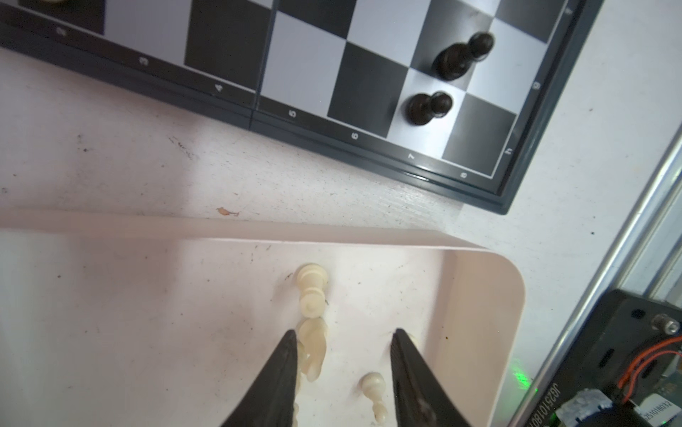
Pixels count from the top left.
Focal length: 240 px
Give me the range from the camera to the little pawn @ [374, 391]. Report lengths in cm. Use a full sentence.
In camera coordinates, the little pawn @ [374, 391] has a depth of 15.3 cm.
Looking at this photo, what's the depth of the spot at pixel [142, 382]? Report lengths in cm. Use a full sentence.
The camera's distance to the spot at pixel [142, 382] comes out to 14.4 cm.
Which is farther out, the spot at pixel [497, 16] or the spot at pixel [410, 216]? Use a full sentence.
In this photo, of the spot at pixel [497, 16] and the spot at pixel [410, 216], the more distant one is the spot at pixel [410, 216].
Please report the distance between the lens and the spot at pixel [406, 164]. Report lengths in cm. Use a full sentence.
The picture puts the spot at pixel [406, 164] at a depth of 10.6 cm.
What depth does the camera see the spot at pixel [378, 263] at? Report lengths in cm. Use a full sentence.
In this image, the depth of the spot at pixel [378, 263] is roughly 13.9 cm.
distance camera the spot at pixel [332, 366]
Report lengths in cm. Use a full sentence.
In this image, the depth of the spot at pixel [332, 366] is roughly 15.4 cm.
